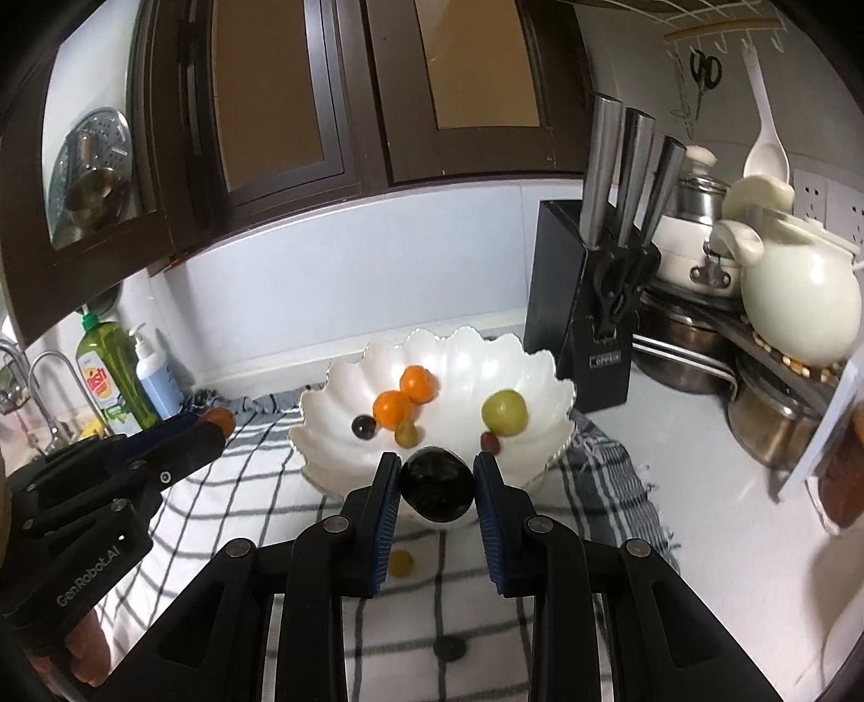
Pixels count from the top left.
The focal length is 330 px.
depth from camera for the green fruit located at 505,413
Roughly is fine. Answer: Approximately 32cm
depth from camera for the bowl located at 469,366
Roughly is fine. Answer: Approximately 42cm
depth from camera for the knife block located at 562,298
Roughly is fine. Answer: Approximately 32cm
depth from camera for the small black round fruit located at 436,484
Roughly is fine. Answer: Approximately 11cm
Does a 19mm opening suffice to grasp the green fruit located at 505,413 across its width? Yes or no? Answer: No
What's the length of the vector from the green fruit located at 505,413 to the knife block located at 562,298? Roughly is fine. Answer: Approximately 13cm
